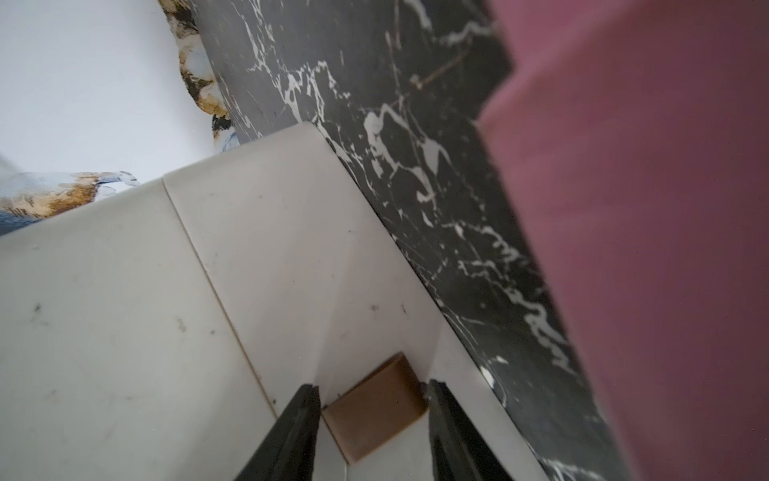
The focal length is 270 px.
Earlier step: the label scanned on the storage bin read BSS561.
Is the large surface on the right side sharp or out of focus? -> Out of focus
Break down the path from the hand to the spot at x=374, y=410 into its three gripper-frame parts. Answer in cm. -> 0.0 cm left, 0.9 cm down, 0.2 cm forward
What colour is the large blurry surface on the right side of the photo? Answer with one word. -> Pink
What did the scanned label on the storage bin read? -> The label on the storage bin read BSS561.
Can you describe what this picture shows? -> Dark gripper fingers are positioned around a small brown block-like piece on a pale panelled surface, next to a dark marbled surface with white veins and a blurry pink shape.
